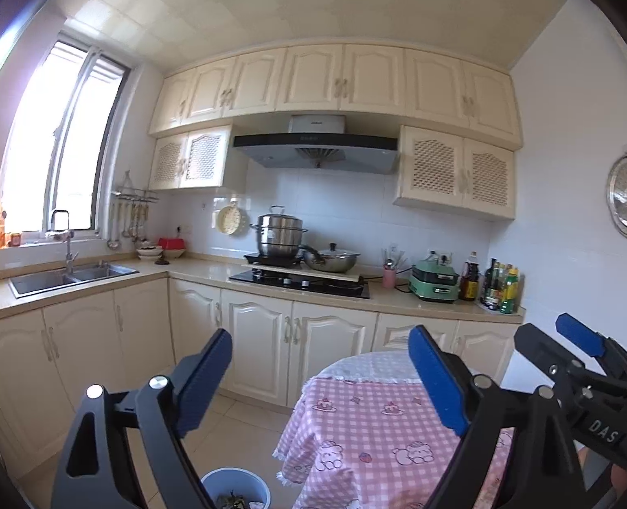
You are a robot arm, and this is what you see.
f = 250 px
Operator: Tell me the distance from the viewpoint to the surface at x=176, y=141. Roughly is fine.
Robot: 64in
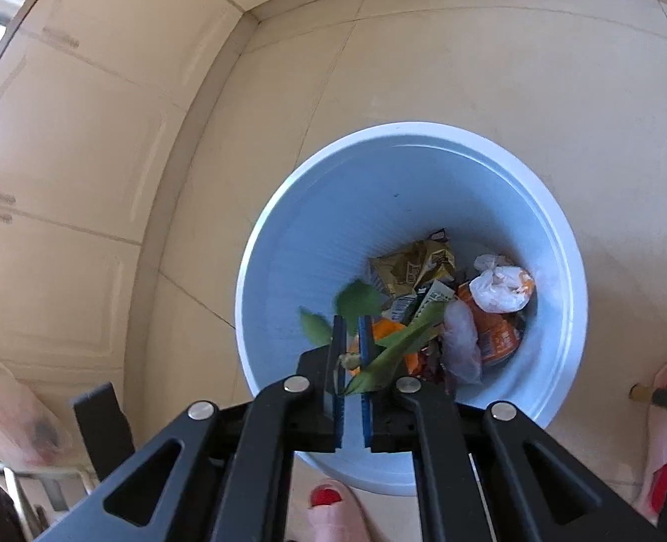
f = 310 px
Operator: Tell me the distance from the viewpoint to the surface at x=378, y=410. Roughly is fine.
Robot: 3in
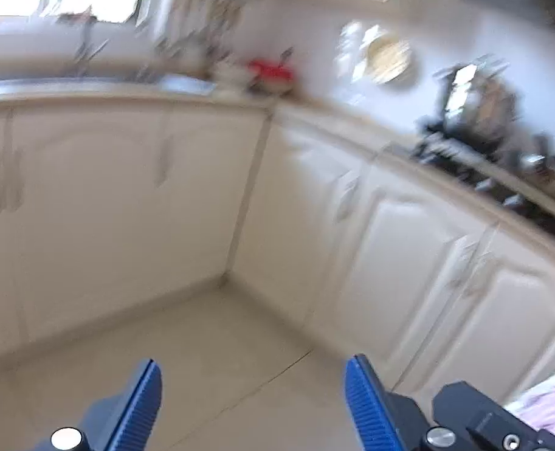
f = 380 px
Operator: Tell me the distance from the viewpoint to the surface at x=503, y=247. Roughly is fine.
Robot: 35in
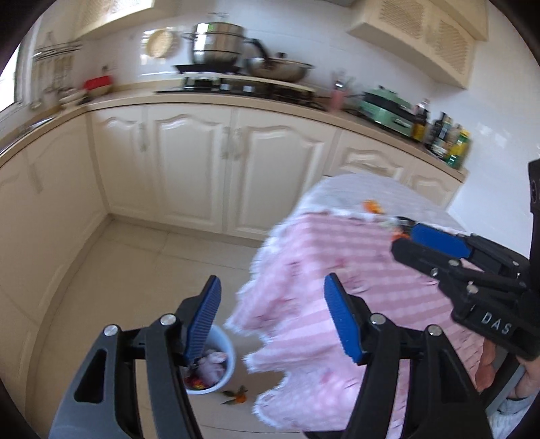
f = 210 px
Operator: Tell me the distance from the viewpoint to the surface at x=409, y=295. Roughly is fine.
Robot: 9in
